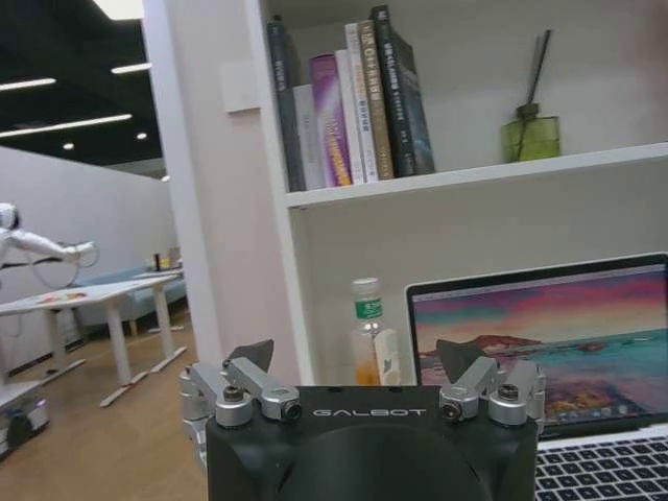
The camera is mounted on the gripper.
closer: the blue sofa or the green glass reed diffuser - the green glass reed diffuser
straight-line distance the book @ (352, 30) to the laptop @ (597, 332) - 48 cm
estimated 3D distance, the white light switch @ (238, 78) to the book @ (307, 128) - 26 cm
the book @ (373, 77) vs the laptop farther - the book
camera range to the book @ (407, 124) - 61 cm
